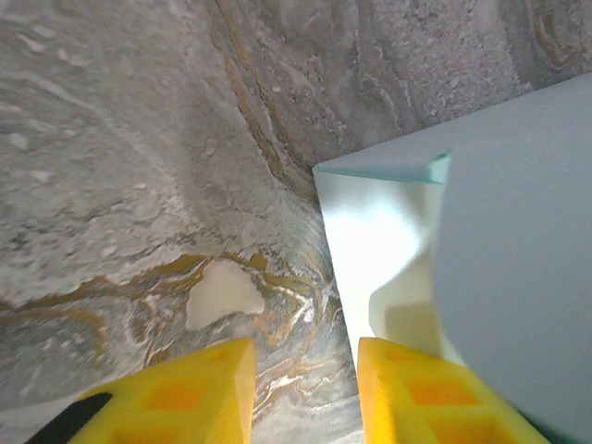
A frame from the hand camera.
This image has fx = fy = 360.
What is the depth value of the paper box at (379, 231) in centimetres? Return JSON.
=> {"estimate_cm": 7.9}
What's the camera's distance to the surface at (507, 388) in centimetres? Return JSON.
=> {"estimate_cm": 6.2}
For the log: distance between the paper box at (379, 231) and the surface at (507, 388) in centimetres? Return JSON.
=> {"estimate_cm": 3.7}
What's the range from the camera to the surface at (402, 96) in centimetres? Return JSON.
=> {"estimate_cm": 11.2}
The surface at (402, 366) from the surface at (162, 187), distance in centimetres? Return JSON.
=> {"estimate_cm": 6.3}
